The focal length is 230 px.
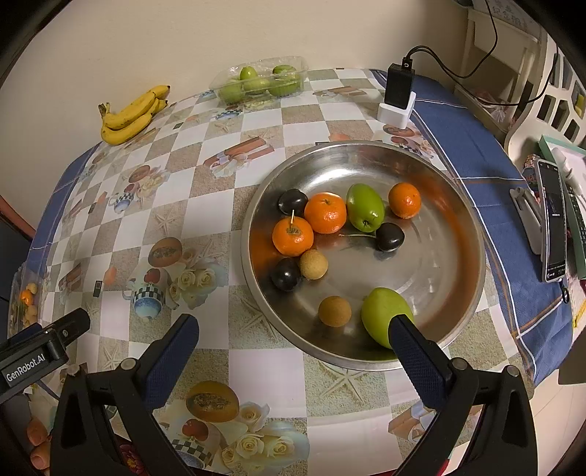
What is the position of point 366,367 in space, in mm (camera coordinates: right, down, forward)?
(52, 81, 136)

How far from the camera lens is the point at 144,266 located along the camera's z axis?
0.767 ft

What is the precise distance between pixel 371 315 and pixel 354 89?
42.0 centimetres

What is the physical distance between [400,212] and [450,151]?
7.31 inches

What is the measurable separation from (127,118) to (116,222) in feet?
1.014

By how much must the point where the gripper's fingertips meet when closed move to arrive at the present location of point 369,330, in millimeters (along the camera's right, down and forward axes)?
(58, 23, 27)

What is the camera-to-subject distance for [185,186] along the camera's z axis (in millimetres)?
279

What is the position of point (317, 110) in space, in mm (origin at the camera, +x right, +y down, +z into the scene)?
(43, -236, 320)

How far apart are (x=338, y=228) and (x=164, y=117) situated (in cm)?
50.8

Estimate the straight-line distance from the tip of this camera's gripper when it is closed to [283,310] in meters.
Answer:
0.047

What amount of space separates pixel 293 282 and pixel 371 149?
175 mm

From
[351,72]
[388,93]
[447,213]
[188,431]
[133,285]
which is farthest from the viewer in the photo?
[351,72]

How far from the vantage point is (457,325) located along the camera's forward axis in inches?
5.34

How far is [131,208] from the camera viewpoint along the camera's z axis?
28.3 cm

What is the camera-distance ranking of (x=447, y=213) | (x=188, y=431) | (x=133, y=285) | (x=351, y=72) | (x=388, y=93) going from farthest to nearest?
(x=351, y=72)
(x=388, y=93)
(x=133, y=285)
(x=447, y=213)
(x=188, y=431)

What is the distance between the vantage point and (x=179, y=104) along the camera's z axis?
1.402 ft

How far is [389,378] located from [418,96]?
1.642 ft

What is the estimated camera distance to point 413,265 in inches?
7.70

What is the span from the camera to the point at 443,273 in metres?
0.185

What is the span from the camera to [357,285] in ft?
0.642

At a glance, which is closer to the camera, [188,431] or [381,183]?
[188,431]

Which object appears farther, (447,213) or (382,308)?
(447,213)

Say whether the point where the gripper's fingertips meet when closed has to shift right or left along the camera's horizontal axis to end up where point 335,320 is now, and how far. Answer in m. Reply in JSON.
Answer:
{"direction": "right", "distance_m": 0.033}

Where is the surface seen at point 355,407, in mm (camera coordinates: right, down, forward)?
(51, 125, 143)

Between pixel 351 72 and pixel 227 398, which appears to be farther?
pixel 351 72

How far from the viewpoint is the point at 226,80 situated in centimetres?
35.5

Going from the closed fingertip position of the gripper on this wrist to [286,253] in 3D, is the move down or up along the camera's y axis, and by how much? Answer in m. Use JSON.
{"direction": "up", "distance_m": 0.035}
